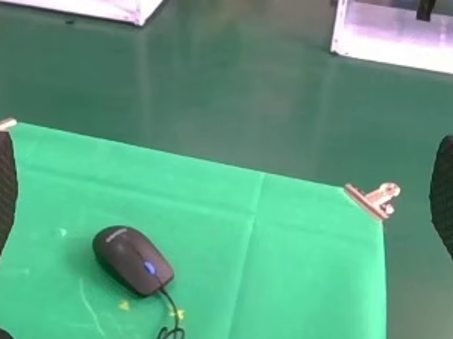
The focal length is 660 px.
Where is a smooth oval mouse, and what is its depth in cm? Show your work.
Position in the image: (131, 258)
Endpoints: (104, 229), (157, 289)
Apparent span = sqrt((157 - 104)^2 + (289 - 229)^2) = 80 px
Actual span: about 8.8 cm
Depth = focal length * actual span / apparent span = 660 * 8.8 / 80 = 72.6 cm
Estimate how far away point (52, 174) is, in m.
0.85
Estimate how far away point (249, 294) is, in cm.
70.9
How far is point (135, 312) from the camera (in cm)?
68.4
